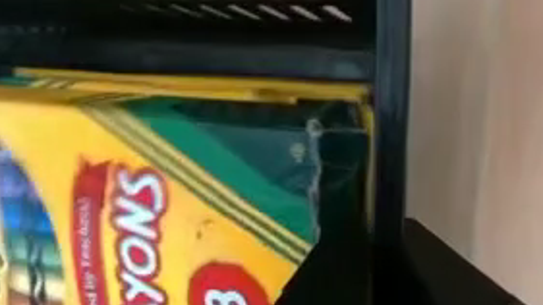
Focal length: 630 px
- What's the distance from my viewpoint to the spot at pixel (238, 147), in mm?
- Its depth is about 131 millimeters.
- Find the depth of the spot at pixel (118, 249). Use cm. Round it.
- Maybe 15 centimeters.
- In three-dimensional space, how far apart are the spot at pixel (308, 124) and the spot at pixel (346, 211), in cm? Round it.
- About 2 centimeters.
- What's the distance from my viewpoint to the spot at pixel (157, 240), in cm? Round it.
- Close to 15 centimeters.
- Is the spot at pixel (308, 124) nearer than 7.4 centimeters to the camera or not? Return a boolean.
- False
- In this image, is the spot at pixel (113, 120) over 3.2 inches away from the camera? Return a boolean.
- True
